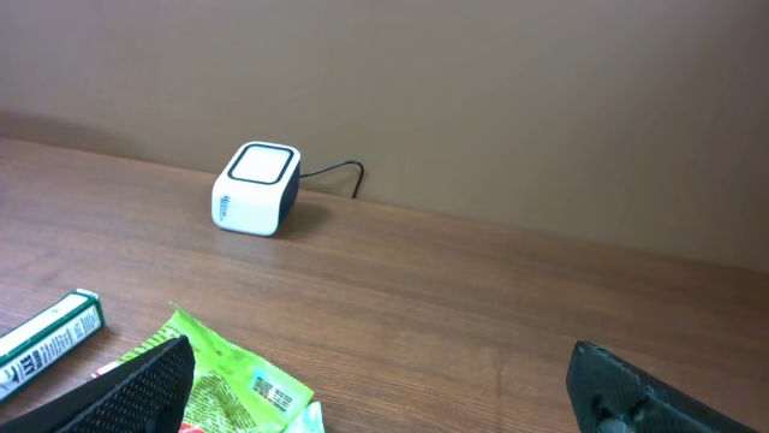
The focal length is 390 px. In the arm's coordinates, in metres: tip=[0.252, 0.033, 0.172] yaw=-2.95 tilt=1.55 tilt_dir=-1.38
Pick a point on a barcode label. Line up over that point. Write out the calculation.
Barcode label: pixel (270, 391)
Spot straight below the gripper: below the picture
Error right in the picture ≈ -0.056 m
Error up in the picture ≈ 0.116 m
Picture right, in the arm's axes = (cos(yaw), sin(yaw)) = (cos(-2.95), sin(-2.95)) = (-0.982, -0.190)
Picture up, in the arm's axes = (-sin(yaw), cos(yaw)) = (0.190, -0.982)
Move = error right × picture right + error up × picture up = -0.056 × (-0.982, -0.190) + 0.116 × (0.190, -0.982) = (0.077, -0.103) m
Goal = tip + move = (0.252, 0.033) + (0.077, -0.103) = (0.329, -0.070) m
Length of the move = √(0.077² + (-0.103)²) = 0.129 m
Lined up before the move (within 0.02 m)? 0.129 ≥ 0.02, so no
